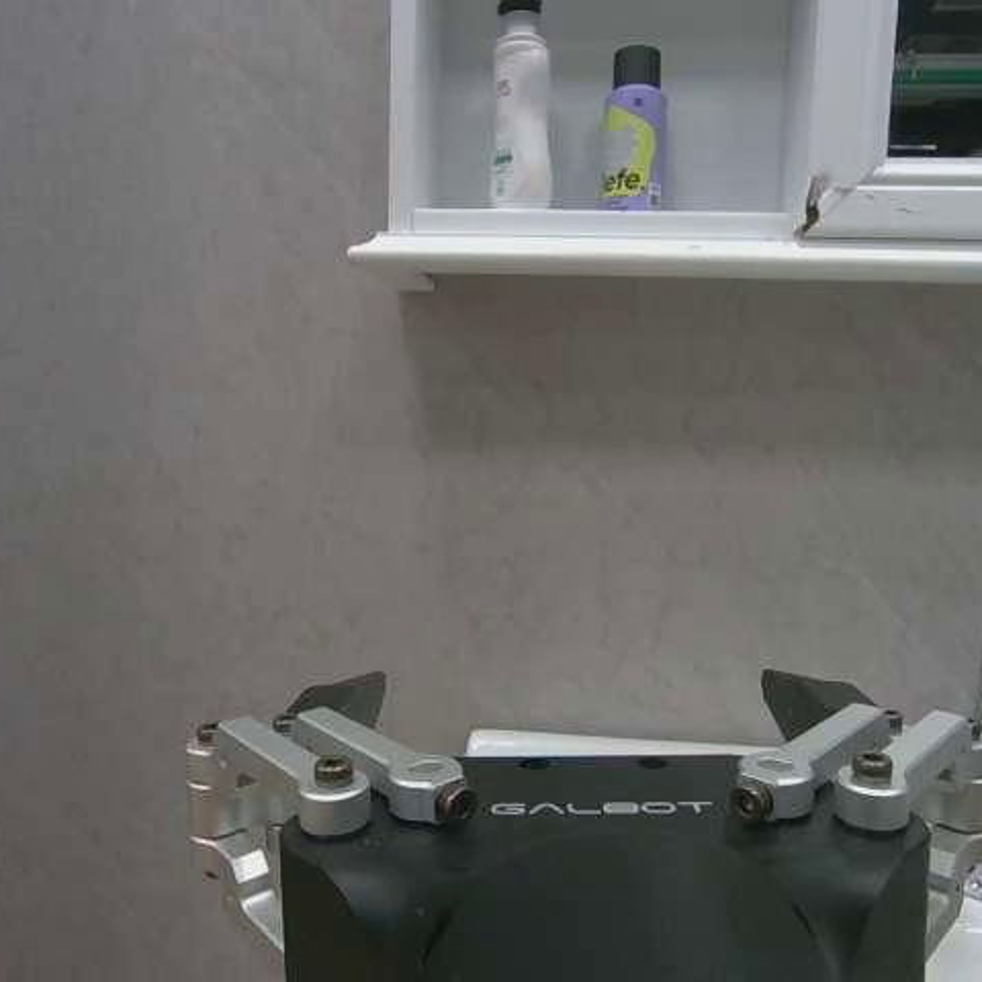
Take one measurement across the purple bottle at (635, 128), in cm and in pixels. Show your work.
Real span ≈ 4.2 cm
Endpoints: (604, 127), (665, 129)
Apparent span = √((665 − 604)² + (129 − 127)²) = 61 px
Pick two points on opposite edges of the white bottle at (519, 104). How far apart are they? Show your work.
Real span ≈ 3.5 cm
Endpoints: (496, 104), (547, 104)
Apparent span = 547 − 496 = 51 px
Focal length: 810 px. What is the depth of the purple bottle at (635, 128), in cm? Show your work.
Depth = focal length × real span / apparent span = 810 × 4.2 / 61 = 55.8 cm
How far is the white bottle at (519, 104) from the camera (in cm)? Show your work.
Depth = focal length × real span / apparent span = 810 × 3.5 / 51 = 55.6 cm
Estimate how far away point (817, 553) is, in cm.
62.7
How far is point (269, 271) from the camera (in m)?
0.647
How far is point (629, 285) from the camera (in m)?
0.618
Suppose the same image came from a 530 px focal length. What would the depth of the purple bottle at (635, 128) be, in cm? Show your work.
Depth = focal length × real span / apparent span = 530 × 4.2 / 61 = 36.5 cm
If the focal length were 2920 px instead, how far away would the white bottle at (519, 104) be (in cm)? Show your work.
Depth = focal length × real span / apparent span = 2920 × 3.5 / 51 = 200.4 cm
